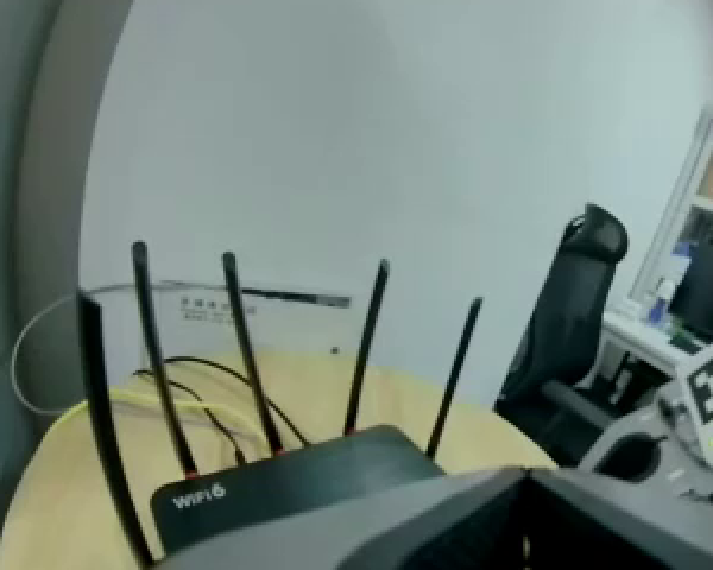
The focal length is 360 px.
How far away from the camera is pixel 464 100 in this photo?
54.9 cm

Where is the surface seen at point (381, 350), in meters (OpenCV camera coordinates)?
(0.043, 0.121, 0.684)

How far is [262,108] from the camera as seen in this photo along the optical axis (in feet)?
1.55

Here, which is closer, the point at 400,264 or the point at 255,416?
the point at 255,416

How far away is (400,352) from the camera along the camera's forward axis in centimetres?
70.4

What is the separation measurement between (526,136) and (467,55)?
199mm

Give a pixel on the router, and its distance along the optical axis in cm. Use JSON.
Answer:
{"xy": [272, 480], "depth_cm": 29.2}

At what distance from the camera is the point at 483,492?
0.08 metres

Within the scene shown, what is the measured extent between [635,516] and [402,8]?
60.7 centimetres

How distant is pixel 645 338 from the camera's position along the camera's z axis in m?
0.98

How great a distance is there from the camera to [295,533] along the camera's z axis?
0.249ft

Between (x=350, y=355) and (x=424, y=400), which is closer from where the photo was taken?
(x=424, y=400)

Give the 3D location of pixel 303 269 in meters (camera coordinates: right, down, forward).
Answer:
(-0.080, -0.023, 0.574)

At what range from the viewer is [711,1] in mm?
829

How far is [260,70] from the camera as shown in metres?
0.45

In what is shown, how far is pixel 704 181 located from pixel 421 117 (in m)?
1.62

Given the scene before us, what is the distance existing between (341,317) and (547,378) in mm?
730
